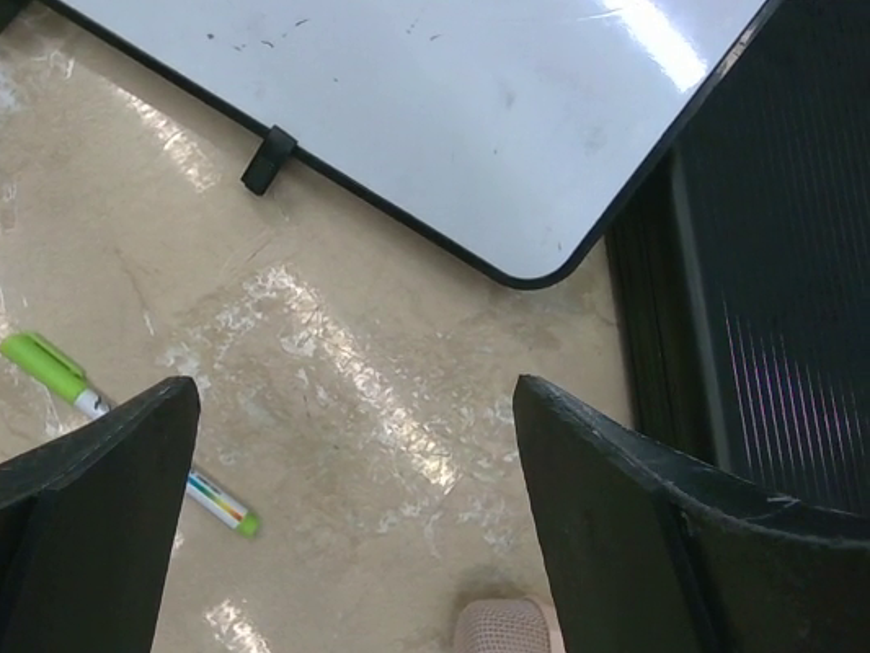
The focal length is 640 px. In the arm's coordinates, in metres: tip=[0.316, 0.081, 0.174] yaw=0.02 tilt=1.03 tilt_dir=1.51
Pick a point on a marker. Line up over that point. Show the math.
Marker: pixel (30, 351)
Where the gripper would land: (314, 400)
Error right in the picture ≈ -0.130 m
Error up in the picture ≈ 0.021 m
Picture right, in the arm's axes = (cos(yaw), sin(yaw)) = (cos(0.02), sin(0.02)) = (1.000, 0.020)
Picture up, in the arm's axes = (-sin(yaw), cos(yaw)) = (-0.020, 1.000)
Move = error right × picture right + error up × picture up = -0.130 × (1.000, 0.020) + 0.021 × (-0.020, 1.000) = (-0.130, 0.018) m
Goal = tip + move = (0.316, 0.081) + (-0.130, 0.018) = (0.186, 0.099) m
Distance to move = √((-0.130)² + 0.018²) = 0.131 m
Lined up before the move (within 0.02 m)? 0.131 ≥ 0.02, so no
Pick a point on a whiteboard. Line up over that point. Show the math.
Whiteboard: pixel (490, 66)
Where the gripper would land: (314, 400)
Error right in the picture ≈ 0.065 m
Error up in the picture ≈ 0.133 m
Picture right, in the arm's axes = (cos(yaw), sin(yaw)) = (cos(0.02), sin(0.02)) = (1.000, 0.020)
Picture up, in the arm's axes = (-sin(yaw), cos(yaw)) = (-0.020, 1.000)
Move = error right × picture right + error up × picture up = 0.065 × (1.000, 0.020) + 0.133 × (-0.020, 1.000) = (0.062, 0.134) m
Goal = tip + move = (0.316, 0.081) + (0.062, 0.134) = (0.378, 0.215) m
Distance to move = √(0.062² + 0.134²) = 0.148 m
Lined up before the move (within 0.02 m)? 0.148 ≥ 0.02, so no
